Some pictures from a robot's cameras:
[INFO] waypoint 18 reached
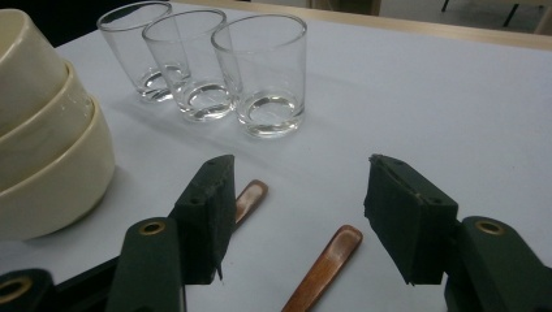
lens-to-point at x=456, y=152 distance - 22cm.
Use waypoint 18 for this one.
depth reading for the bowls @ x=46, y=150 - 16cm.
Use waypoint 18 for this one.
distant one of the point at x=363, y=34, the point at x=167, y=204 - The point at x=363, y=34.
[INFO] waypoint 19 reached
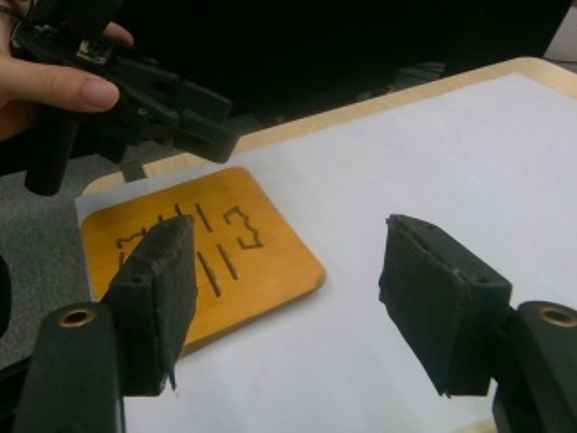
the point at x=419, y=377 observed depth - 23cm.
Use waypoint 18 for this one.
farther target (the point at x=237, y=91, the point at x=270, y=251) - The point at x=237, y=91.
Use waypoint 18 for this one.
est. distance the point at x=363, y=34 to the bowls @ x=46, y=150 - 37cm.
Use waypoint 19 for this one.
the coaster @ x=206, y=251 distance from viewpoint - 28cm.
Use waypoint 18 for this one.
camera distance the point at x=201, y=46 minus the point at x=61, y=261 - 4cm.
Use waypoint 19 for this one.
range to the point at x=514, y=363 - 7cm.
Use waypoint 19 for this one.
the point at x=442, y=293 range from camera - 8cm.
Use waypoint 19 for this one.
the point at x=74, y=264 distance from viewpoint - 109cm.
